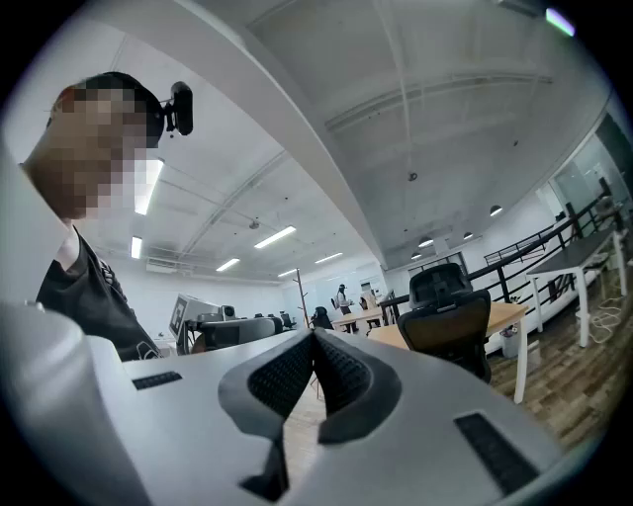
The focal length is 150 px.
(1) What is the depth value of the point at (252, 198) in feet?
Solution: 9.6 ft
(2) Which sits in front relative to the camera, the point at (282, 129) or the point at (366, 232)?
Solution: the point at (282, 129)
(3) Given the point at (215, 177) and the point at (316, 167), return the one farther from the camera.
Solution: the point at (215, 177)
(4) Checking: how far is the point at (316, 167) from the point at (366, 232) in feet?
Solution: 5.8 ft
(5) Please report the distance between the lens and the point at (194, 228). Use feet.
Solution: 10.0 ft
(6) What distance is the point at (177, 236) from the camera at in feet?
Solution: 10.0 ft
